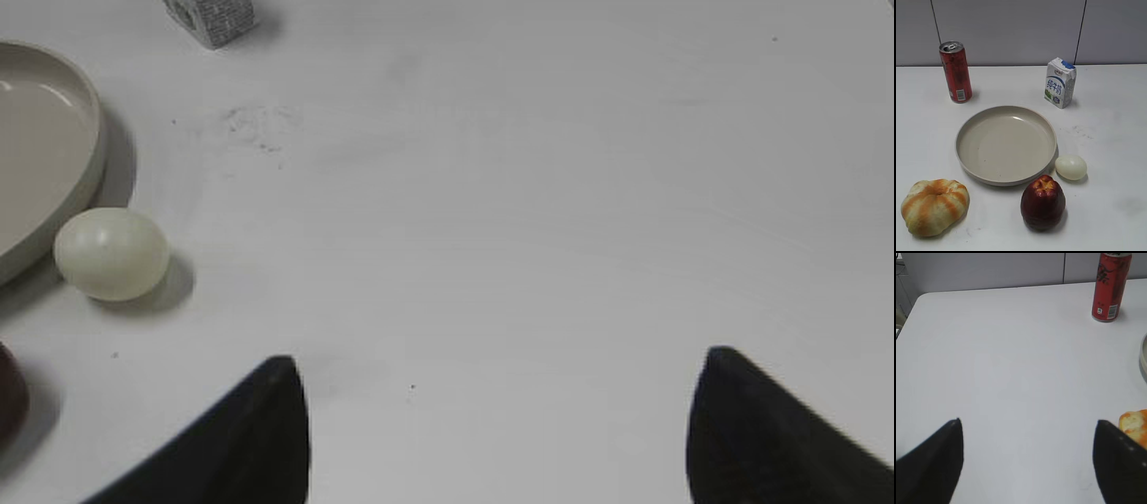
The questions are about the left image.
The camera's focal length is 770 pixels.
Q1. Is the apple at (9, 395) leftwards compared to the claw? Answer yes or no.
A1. Yes

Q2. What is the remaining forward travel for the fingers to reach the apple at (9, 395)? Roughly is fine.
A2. 8 inches

